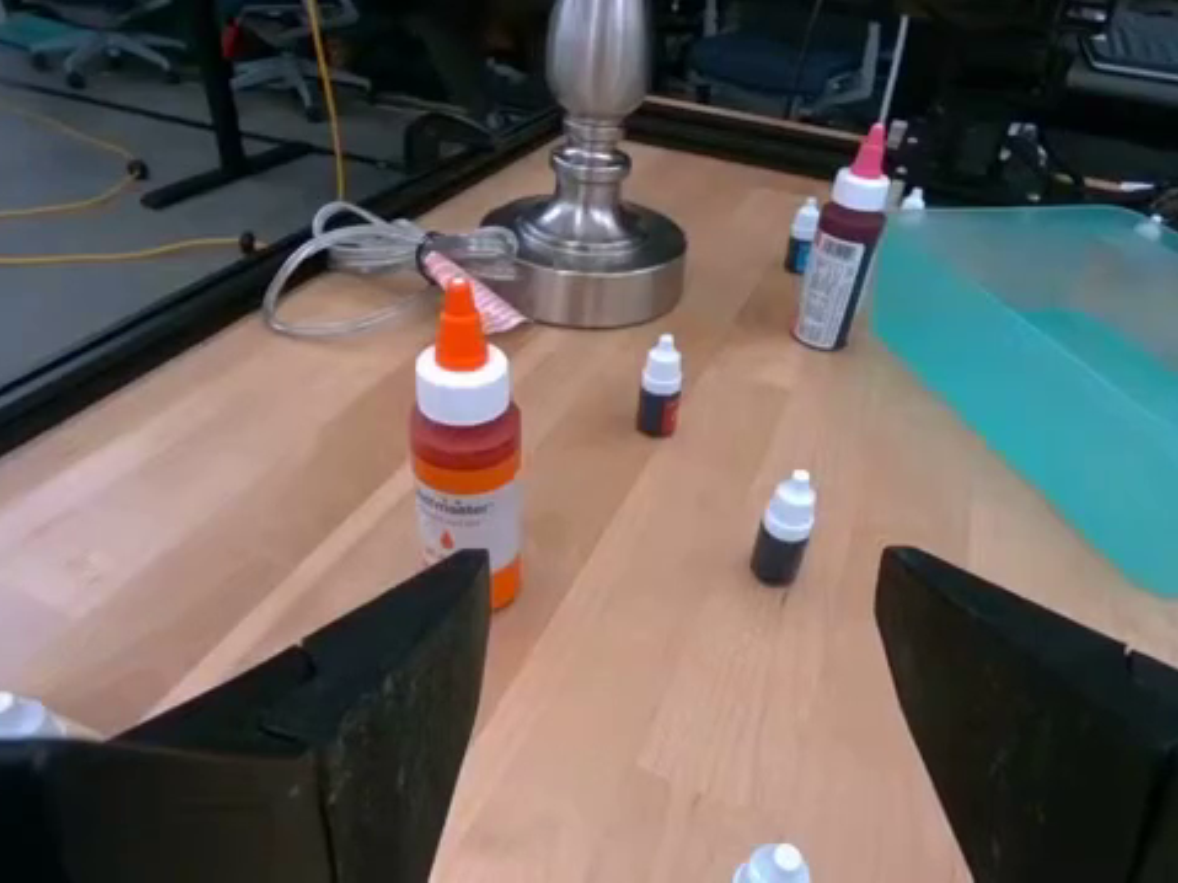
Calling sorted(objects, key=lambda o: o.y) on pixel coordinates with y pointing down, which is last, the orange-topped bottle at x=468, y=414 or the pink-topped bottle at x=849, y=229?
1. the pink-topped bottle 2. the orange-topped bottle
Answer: 2.
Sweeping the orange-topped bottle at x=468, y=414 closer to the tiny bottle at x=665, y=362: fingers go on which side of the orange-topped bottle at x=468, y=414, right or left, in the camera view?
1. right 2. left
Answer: 2.
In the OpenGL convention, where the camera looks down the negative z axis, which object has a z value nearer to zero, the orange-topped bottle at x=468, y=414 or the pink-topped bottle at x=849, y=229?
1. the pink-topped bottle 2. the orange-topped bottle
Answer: 2.
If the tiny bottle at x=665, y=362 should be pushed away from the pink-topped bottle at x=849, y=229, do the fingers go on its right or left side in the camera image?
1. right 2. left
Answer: 1.
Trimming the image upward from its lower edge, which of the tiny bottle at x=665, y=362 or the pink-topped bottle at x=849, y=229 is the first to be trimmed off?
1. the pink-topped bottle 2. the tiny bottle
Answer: 2.
